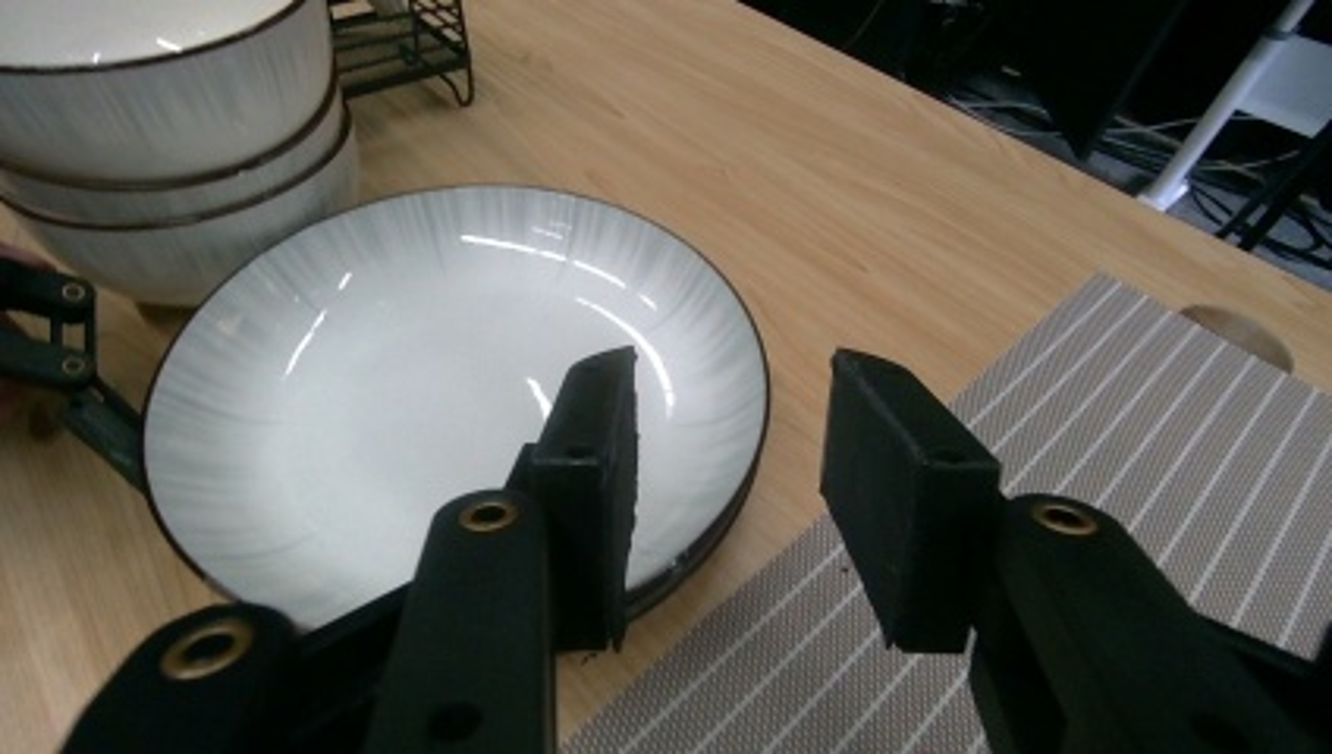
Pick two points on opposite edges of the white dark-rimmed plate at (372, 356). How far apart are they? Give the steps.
Physical size ≈ 17.7 cm
Edge pixels: (145, 426), (766, 378)
Size in pixels = √((766 - 145)² + (426 - 378)²) = 623 px
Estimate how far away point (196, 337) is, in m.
0.207
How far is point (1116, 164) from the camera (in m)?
1.677
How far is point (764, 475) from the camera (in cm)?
24.5
